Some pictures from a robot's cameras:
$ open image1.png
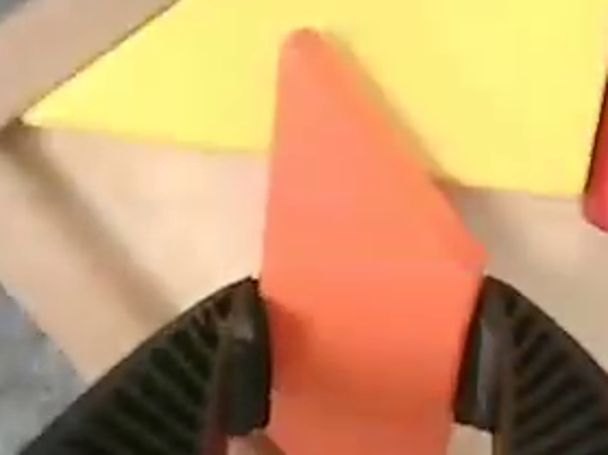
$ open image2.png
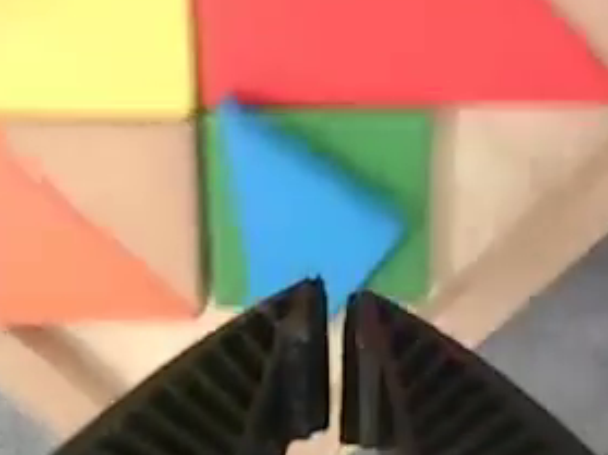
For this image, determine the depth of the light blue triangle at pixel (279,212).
159 mm or so.
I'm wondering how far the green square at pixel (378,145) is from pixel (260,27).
Roughly 26 mm.
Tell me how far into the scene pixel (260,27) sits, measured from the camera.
That's 151 mm.
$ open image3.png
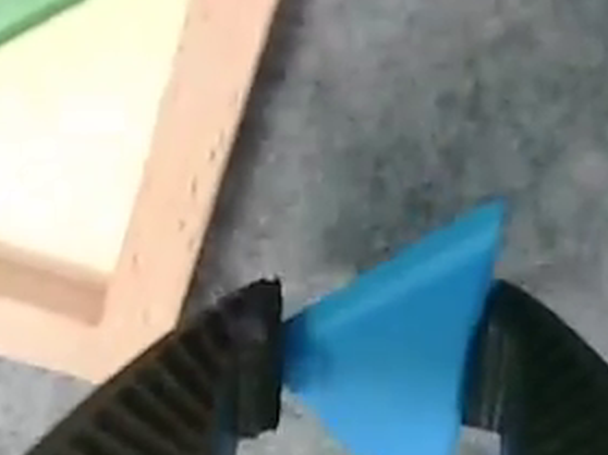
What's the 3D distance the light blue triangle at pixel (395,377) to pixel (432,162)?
Roughly 29 mm in a straight line.
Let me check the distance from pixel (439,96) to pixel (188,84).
Close to 31 mm.
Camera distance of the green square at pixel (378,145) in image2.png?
Close to 156 mm.
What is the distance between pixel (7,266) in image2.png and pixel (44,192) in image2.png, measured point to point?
About 15 mm.
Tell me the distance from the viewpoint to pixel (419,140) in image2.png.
It's about 156 mm away.
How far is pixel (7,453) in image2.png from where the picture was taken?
That's 191 mm.
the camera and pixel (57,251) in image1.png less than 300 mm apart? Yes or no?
Yes.
